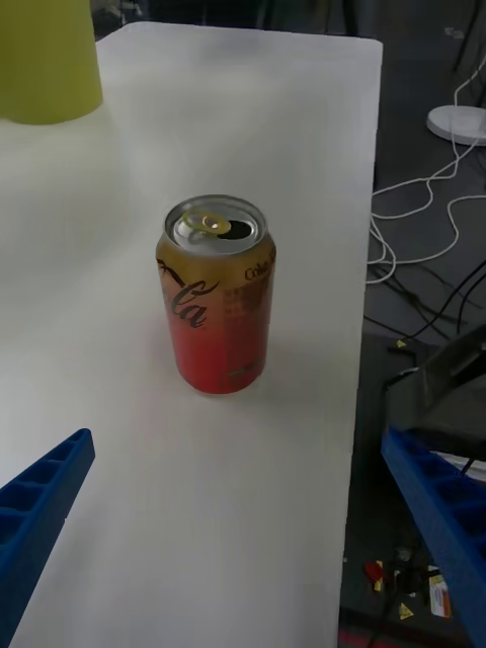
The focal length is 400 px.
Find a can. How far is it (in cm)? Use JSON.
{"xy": [215, 295], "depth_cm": 20.2}
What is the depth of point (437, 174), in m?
2.001
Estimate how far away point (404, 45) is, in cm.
343.7
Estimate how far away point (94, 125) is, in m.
0.579
